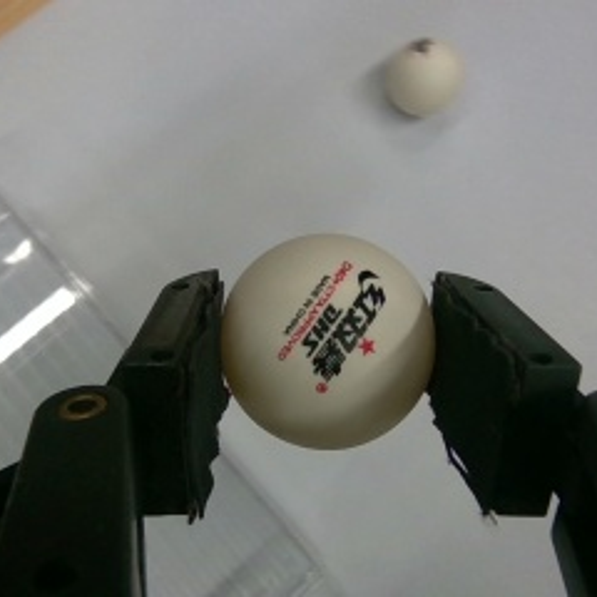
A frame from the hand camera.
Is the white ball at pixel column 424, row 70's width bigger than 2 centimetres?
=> yes
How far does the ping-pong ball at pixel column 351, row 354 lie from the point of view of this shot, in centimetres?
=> The ping-pong ball at pixel column 351, row 354 sits about 7.6 centimetres away.
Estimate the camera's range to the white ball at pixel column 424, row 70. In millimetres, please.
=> Roughly 276 millimetres from the viewpoint.
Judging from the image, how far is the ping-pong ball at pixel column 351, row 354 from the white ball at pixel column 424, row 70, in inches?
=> Straight line: 9.7 inches.
